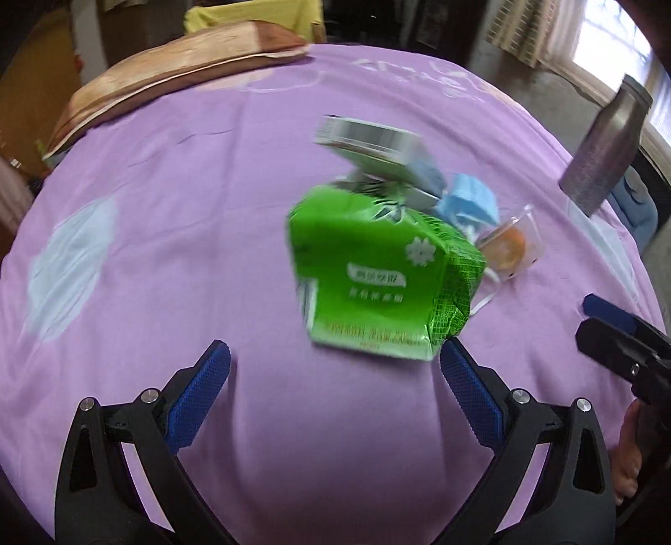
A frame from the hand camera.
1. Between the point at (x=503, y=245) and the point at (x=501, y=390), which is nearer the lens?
point at (x=501, y=390)
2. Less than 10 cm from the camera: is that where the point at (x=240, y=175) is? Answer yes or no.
No.
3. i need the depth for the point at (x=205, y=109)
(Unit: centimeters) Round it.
25
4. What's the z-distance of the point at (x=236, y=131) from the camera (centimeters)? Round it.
22
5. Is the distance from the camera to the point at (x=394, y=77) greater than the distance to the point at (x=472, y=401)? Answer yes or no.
Yes.
